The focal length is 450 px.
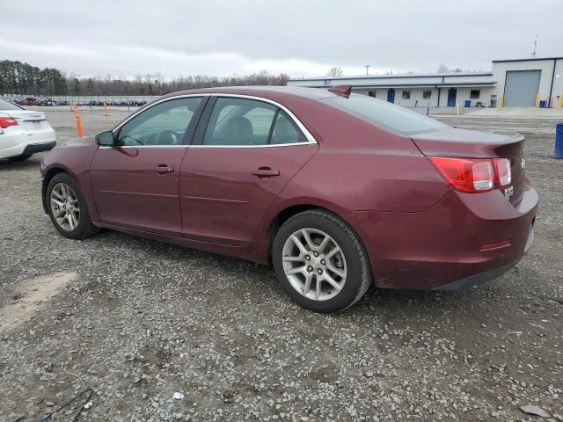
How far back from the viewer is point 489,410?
93.1 inches

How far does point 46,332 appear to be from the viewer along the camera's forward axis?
3119 millimetres

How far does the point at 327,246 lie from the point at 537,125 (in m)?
23.6

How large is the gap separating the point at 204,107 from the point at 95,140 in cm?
139

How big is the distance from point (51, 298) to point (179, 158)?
59.9 inches

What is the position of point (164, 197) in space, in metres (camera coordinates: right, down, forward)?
(-1.03, -0.12, 3.99)

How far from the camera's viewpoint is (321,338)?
3037 mm

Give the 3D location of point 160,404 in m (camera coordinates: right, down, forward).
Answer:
(-0.65, 1.04, 2.43)

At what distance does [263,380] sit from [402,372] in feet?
2.71

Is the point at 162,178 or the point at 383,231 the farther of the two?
the point at 162,178

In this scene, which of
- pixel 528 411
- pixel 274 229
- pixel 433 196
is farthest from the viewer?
pixel 274 229

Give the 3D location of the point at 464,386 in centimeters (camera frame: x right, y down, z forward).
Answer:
(103, 99, 255)

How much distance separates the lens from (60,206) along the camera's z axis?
197 inches

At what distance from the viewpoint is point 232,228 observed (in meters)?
3.65

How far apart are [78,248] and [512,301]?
4.11 m

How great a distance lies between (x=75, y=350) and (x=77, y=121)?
1327 centimetres

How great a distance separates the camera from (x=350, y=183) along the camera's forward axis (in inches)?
118

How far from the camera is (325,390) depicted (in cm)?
254

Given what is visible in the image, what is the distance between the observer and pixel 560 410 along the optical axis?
2346 mm

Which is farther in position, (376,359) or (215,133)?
(215,133)

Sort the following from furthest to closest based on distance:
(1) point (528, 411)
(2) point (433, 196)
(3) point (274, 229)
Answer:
(3) point (274, 229) → (2) point (433, 196) → (1) point (528, 411)

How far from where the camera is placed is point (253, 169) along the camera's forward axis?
11.2 feet
